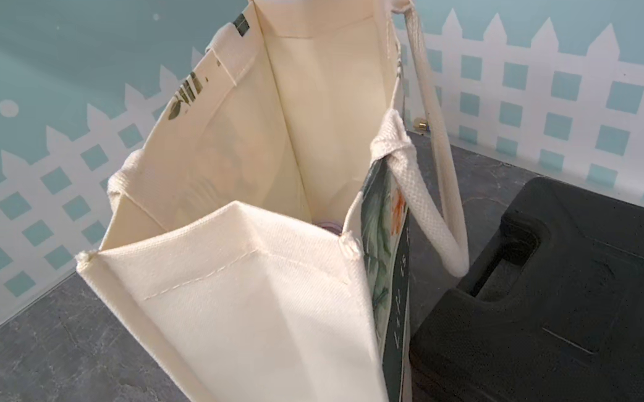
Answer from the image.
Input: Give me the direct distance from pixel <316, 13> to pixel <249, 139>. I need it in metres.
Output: 0.117 m
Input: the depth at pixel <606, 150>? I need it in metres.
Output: 0.494 m
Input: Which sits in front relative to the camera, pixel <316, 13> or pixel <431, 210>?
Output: pixel <431, 210>
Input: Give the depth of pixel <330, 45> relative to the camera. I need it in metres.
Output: 0.374 m
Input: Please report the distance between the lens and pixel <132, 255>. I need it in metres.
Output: 0.169 m
